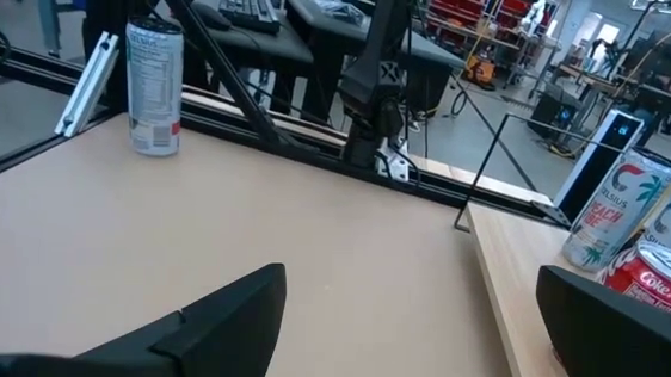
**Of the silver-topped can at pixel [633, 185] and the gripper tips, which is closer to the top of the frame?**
the silver-topped can at pixel [633, 185]

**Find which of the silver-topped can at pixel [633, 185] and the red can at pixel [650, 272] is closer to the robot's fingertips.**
the red can

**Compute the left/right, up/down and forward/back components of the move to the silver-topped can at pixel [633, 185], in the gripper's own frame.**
right by 27.6 cm, then down by 6.4 cm, then forward by 32.1 cm

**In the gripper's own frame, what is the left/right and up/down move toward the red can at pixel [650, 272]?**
right by 18.4 cm, then down by 7.9 cm

